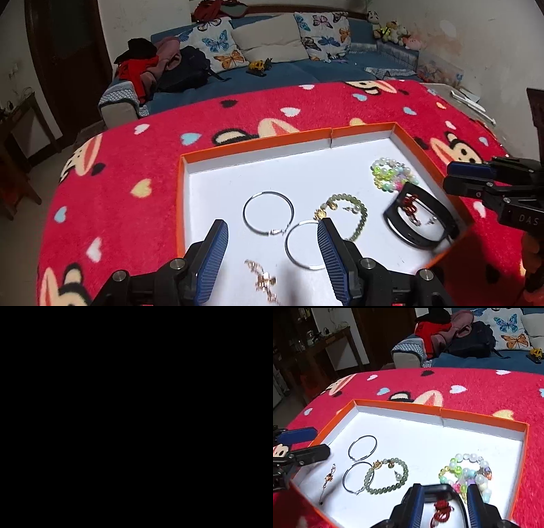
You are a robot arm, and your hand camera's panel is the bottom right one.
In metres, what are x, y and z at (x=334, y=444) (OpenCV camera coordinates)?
(-0.131, 0.042, 0.307)

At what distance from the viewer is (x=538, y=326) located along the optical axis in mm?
1124

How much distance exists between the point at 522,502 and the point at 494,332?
1491 mm

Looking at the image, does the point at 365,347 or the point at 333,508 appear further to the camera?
the point at 365,347

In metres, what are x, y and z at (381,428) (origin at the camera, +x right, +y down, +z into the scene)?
(-0.044, 0.017, 0.298)

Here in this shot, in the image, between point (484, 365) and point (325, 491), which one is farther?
point (484, 365)

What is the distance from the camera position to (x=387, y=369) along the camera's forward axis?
2500mm

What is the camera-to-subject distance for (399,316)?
81.42 inches

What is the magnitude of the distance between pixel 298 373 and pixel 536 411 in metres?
3.091

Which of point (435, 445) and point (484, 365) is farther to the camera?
point (484, 365)

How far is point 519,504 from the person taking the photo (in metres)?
0.145

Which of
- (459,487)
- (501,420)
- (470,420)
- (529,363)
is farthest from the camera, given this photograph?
(529,363)

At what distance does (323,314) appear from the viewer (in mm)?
2311

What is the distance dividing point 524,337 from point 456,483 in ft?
5.076

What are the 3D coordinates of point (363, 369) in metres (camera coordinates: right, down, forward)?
(-0.695, -0.737, 2.682)

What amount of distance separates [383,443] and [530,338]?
61.36 inches

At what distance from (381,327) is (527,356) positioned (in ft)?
6.073

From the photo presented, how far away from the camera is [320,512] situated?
0.172 meters

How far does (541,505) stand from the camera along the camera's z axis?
0.438 feet

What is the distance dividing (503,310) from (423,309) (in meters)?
0.862

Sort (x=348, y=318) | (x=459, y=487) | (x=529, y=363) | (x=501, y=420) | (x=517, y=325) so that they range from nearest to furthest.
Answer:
(x=459, y=487) → (x=501, y=420) → (x=529, y=363) → (x=517, y=325) → (x=348, y=318)

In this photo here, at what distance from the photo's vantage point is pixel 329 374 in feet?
9.613

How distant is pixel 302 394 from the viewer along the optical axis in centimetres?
258.6
